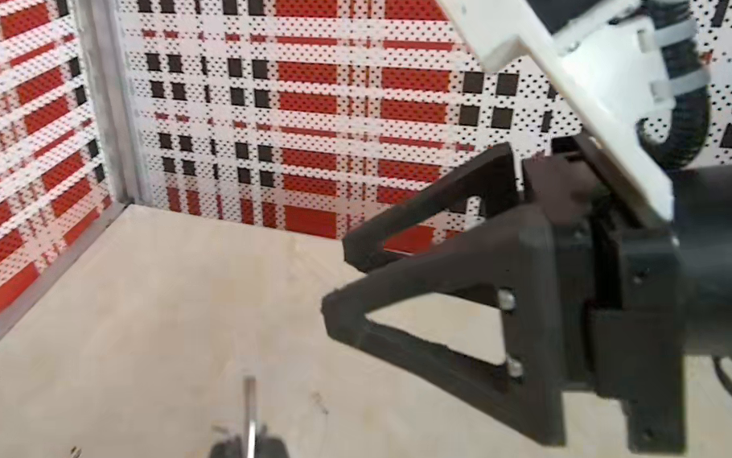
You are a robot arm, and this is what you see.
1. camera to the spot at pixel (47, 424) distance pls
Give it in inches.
16 in.
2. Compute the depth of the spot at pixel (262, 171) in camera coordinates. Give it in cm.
66 cm, roughly.
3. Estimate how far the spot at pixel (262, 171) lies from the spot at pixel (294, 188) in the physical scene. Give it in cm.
Straight line: 4 cm.
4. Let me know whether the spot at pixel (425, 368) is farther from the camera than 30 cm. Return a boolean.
False
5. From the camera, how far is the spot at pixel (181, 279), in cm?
It's about 55 cm away.
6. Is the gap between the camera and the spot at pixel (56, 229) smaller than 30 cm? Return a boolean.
False
